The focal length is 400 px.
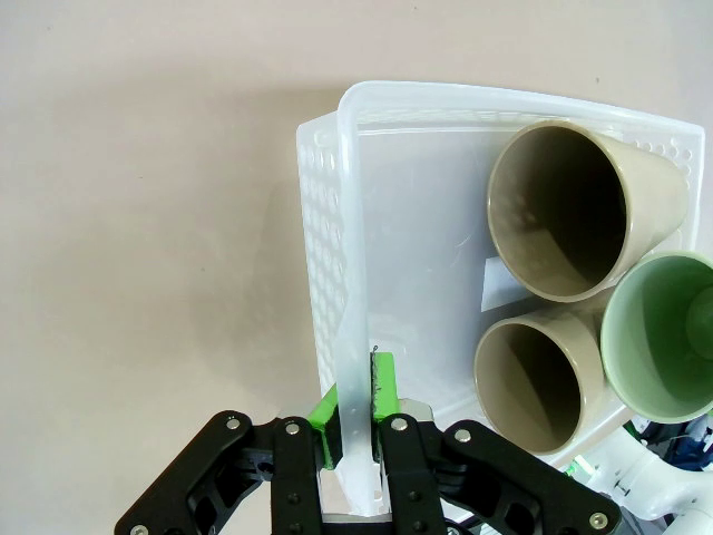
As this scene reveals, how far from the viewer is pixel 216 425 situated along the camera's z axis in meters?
0.10

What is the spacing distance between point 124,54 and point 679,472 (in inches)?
35.17

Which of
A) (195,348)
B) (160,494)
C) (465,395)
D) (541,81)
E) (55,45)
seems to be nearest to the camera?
(160,494)

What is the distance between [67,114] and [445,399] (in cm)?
27.9

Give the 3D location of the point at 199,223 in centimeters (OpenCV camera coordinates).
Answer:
(-7.3, -2.3, 18.0)

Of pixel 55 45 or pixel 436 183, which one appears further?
pixel 436 183

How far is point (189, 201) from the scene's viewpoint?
17.5cm

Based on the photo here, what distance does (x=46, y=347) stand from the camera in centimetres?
16.7

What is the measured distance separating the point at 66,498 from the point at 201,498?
0.730ft

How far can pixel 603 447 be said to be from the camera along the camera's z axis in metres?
0.60

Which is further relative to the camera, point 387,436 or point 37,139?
point 37,139

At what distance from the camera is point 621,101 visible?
251 millimetres

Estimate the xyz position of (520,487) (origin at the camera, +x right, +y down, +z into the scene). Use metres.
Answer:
(0.039, 0.050, 0.080)

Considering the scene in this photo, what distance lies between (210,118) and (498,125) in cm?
15.4

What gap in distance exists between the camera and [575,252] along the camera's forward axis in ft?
0.72

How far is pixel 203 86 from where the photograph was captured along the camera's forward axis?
16.0cm

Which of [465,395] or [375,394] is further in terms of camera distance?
[465,395]

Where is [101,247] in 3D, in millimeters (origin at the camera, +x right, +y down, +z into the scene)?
(-120, -12, 165)

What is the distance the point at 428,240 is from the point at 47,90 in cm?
21.1

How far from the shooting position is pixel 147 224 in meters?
0.17

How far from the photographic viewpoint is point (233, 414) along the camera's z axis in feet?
0.34

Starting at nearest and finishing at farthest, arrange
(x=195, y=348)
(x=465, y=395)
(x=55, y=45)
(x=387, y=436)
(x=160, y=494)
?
(x=160, y=494) < (x=387, y=436) < (x=55, y=45) < (x=195, y=348) < (x=465, y=395)

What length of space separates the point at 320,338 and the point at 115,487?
177mm
